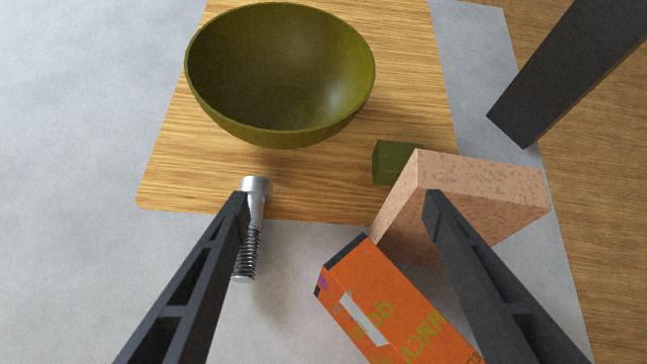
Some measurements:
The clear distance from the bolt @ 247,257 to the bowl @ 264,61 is 3 cm.
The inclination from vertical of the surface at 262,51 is 39 deg.
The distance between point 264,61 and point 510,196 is 31 cm.
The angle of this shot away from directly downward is 30 deg.
